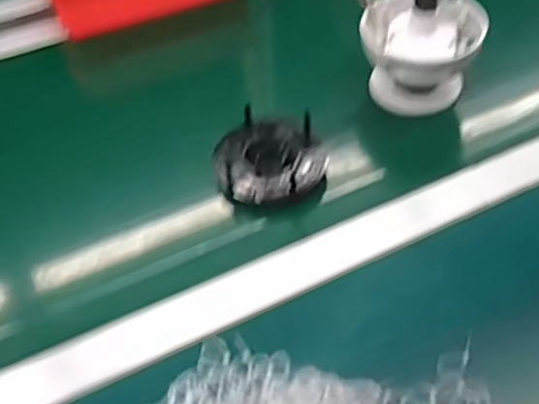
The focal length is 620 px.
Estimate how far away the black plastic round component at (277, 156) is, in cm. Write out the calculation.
Edge pixels: (212, 155), (327, 156)
Physical span: about 10.6 cm
Span in the image = sqrt((327 - 212)^2 + (156 - 155)^2) = 115 px
Distance from the camera = focal length * physical span / span in the image = 620 * 10.6 / 115 = 57.1 cm
